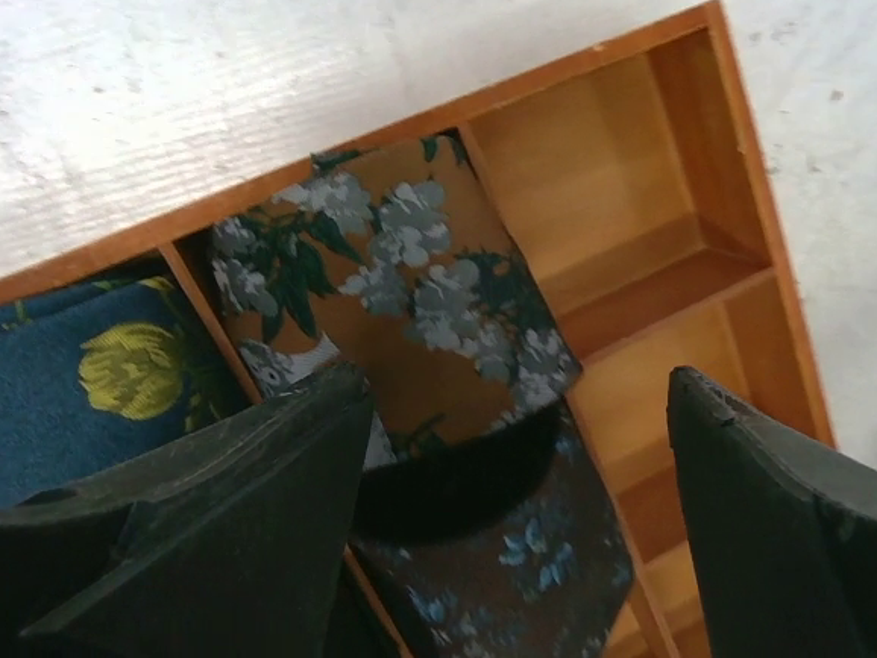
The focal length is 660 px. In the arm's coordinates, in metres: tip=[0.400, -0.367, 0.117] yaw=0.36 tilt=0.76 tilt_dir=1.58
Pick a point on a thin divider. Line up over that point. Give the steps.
Thin divider: at (184, 252)
Spot straight below the gripper: (506, 369)
Error right in the picture ≈ -0.076 m
Error up in the picture ≈ 0.025 m
Picture right, in the arm's axes = (cos(yaw), sin(yaw)) = (cos(0.36), sin(0.36)) = (0.936, 0.352)
Picture up, in the arm's axes = (-sin(yaw), cos(yaw)) = (-0.352, 0.936)
Move = error right × picture right + error up × picture up = -0.076 × (0.936, 0.352) + 0.025 × (-0.352, 0.936) = (-0.080, -0.003) m
Target = tip + move = (0.400, -0.367) + (-0.080, -0.003) = (0.320, -0.370) m
Distance to move = √((-0.080)² + (-0.003)²) = 0.080 m
Lined up to begin with (within 0.02 m)? 0.080 ≥ 0.02, so no
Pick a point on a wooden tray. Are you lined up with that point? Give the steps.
Wooden tray: at (609, 138)
Spot straight below the gripper: (506, 369)
Error right in the picture ≈ 0.062 m
Error up in the picture ≈ 0.059 m
Picture right, in the arm's axes = (cos(yaw), sin(yaw)) = (cos(0.36), sin(0.36)) = (0.936, 0.352)
Picture up, in the arm's axes = (-sin(yaw), cos(yaw)) = (-0.352, 0.936)
Move = error right × picture right + error up × picture up = 0.062 × (0.936, 0.352) + 0.059 × (-0.352, 0.936) = (0.037, 0.077) m
Target = tip + move = (0.400, -0.367) + (0.037, 0.077) = (0.437, -0.290) m
Distance to move = √(0.037² + 0.077²) = 0.085 m
Lined up (within 0.02 m)? 0.085 ≥ 0.02, so no
